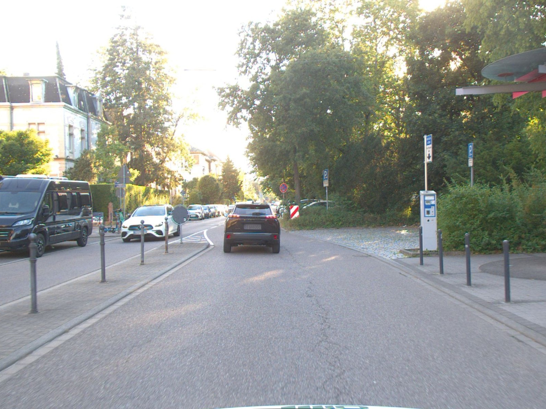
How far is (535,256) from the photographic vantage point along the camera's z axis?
1394 centimetres

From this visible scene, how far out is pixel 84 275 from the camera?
1246 centimetres

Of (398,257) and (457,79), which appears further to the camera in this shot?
(457,79)

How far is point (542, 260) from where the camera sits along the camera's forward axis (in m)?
13.0

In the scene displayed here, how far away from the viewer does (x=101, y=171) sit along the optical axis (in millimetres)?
55419

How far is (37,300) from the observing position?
9.00 meters

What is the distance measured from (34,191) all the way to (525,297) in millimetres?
15512

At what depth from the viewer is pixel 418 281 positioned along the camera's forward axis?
11.1m

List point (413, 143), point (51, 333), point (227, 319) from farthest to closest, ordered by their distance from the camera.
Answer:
1. point (413, 143)
2. point (227, 319)
3. point (51, 333)

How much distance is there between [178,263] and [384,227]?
19.6m

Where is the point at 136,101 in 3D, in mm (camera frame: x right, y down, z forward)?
(-14833, -10709, 60547)

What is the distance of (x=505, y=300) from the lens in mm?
8366

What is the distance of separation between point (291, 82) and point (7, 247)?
61.8 ft

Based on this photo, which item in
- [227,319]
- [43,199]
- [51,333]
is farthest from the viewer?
[43,199]

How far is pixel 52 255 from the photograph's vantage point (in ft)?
59.5

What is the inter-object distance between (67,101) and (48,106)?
2.22 meters

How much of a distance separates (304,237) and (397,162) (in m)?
9.01

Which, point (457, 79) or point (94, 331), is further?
point (457, 79)

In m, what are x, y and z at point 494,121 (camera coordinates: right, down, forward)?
(10.96, -3.93, 26.81)

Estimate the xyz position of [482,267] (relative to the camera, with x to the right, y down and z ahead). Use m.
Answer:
(4.78, 1.38, 12.43)

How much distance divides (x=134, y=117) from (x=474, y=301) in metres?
57.0

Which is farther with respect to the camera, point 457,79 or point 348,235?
point 457,79

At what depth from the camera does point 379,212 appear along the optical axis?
108ft
